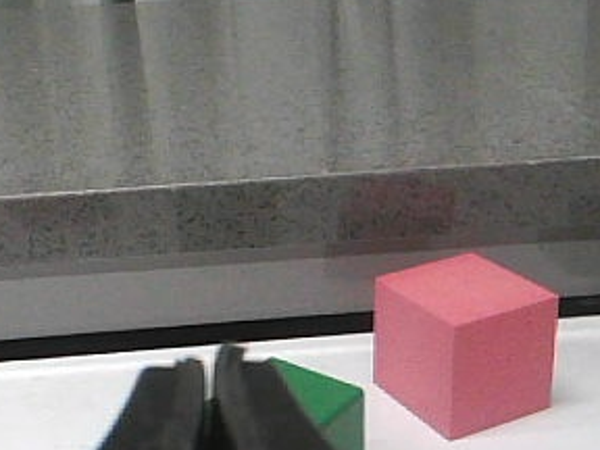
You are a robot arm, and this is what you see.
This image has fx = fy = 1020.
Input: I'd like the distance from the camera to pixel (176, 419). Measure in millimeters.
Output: 105 mm.
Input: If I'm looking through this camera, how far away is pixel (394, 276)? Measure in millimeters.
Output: 510 mm.
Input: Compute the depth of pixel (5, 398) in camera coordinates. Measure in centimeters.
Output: 51.7 cm.
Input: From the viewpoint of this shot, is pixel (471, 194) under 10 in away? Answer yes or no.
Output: No.
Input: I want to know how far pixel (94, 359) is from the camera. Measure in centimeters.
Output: 55.2 cm.
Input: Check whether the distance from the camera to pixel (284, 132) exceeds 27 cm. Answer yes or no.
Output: Yes.
